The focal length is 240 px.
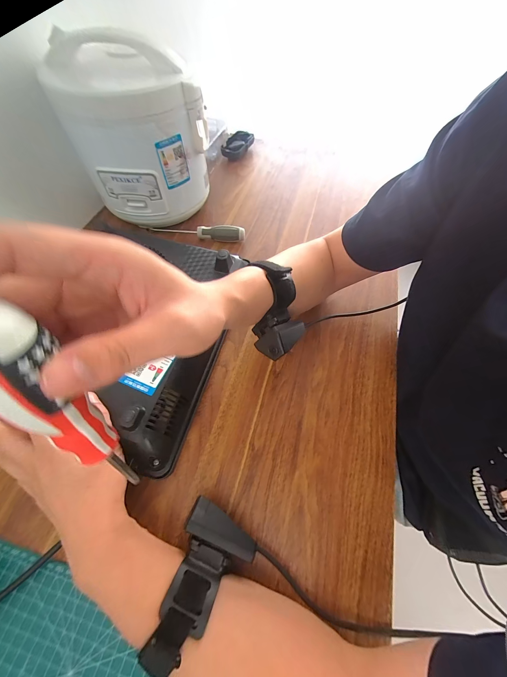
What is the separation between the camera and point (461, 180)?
194 millimetres

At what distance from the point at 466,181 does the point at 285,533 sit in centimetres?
36.5

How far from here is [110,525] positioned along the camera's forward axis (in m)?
0.197

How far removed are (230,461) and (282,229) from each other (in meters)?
0.426

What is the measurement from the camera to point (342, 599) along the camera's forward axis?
0.763 feet

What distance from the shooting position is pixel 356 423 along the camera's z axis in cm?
31.0

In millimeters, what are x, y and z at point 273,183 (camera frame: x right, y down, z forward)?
(46, -364, 568)

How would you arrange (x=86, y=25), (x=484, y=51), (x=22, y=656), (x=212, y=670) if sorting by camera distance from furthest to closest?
(x=484, y=51) > (x=86, y=25) > (x=22, y=656) > (x=212, y=670)

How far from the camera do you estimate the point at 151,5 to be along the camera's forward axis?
0.267m

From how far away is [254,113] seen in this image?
56.9cm

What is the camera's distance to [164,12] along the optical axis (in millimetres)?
269

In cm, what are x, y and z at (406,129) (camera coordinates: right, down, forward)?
(41.9, -57.1, 66.0)

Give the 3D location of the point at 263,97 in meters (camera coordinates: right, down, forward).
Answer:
(0.020, -0.514, 0.516)

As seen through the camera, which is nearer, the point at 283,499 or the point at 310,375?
the point at 283,499

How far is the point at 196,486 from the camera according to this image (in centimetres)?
27.3

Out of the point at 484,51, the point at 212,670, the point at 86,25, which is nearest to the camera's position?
the point at 212,670

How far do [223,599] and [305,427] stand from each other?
0.173m

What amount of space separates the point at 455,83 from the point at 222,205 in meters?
0.708

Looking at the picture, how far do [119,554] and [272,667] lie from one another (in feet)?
0.428

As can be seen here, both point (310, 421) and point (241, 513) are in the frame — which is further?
point (310, 421)

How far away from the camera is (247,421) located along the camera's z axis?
0.308m

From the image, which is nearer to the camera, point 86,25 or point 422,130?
point 86,25

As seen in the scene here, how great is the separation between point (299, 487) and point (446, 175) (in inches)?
13.09
